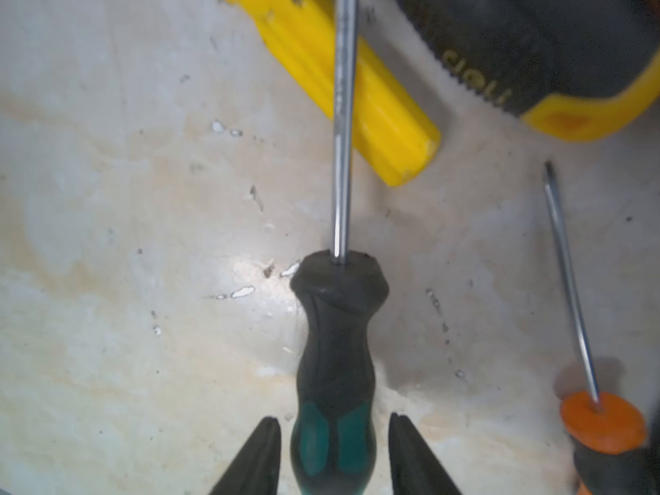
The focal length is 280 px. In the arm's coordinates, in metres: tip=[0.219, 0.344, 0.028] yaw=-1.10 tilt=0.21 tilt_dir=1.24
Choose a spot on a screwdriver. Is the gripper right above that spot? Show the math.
Screwdriver: pixel (603, 421)
Going straight down, the gripper lands at: (342, 387)
Error right in the picture ≈ 0.083 m
Error up in the picture ≈ 0.007 m (as if seen from straight overhead; perspective puts the point's pixel below the landing spot)
Picture right, in the arm's axes = (cos(yaw), sin(yaw)) = (cos(-1.10), sin(-1.10)) = (0.454, -0.891)
Picture up, in the arm's axes = (-sin(yaw), cos(yaw)) = (0.891, 0.454)
Move = error right × picture right + error up × picture up = 0.083 × (0.454, -0.891) + 0.007 × (0.891, 0.454) = (0.044, -0.071) m
New position = tip + move = (0.219, 0.344) + (0.044, -0.071) = (0.263, 0.273) m
Distance to move = √(0.044² + (-0.071)²) = 0.084 m
Lined up (within 0.02 m)? 0.084 ≥ 0.02, so no
